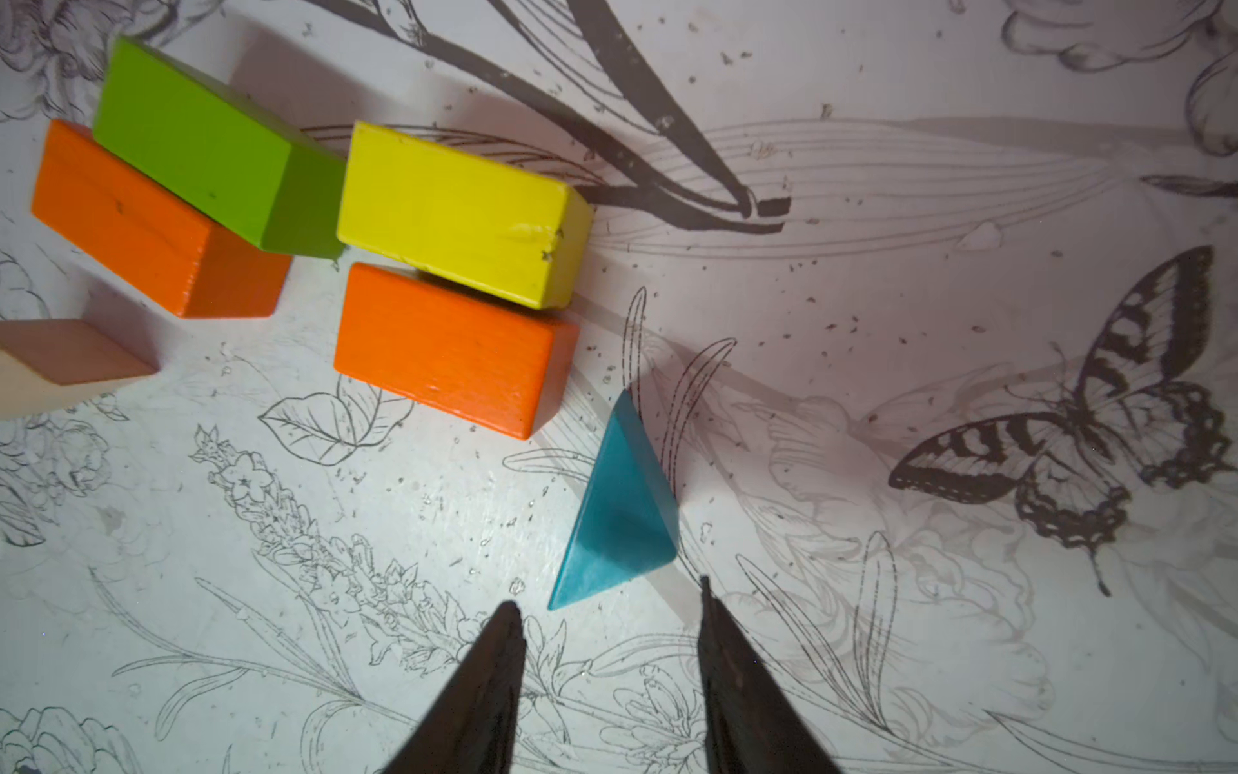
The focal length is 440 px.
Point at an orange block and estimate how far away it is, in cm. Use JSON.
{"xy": [174, 253], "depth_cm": 12.7}
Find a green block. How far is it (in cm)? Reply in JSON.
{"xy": [216, 149], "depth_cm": 12.0}
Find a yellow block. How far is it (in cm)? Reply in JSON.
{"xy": [487, 224], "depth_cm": 11.3}
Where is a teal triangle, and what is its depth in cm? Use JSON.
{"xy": [625, 533], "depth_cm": 11.5}
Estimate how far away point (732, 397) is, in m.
0.135
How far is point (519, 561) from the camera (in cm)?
15.5
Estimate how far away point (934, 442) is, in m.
0.128
